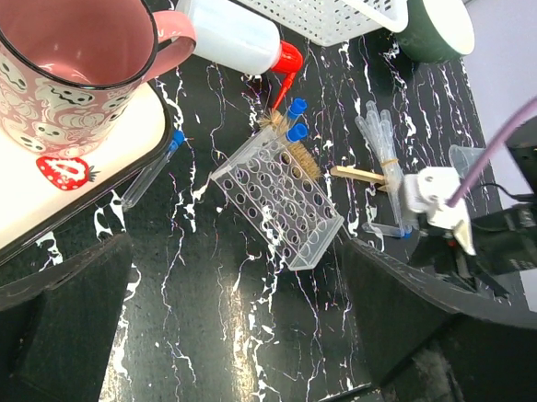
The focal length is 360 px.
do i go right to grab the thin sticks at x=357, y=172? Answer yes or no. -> Yes.
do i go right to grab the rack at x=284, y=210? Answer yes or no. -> Yes.
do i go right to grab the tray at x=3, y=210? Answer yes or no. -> No.
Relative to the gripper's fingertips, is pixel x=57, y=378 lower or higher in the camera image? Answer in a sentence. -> In the camera image, pixel x=57, y=378 appears lower than the gripper's fingertips.
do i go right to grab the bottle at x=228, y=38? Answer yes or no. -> No.
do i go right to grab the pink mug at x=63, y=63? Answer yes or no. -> No.
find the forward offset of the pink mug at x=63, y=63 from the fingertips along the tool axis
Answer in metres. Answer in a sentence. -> The approach depth from the fingertips to the pink mug at x=63, y=63 is about 0.173 m.
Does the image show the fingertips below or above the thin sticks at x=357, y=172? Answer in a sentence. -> The fingertips appear below the thin sticks at x=357, y=172 in the image.
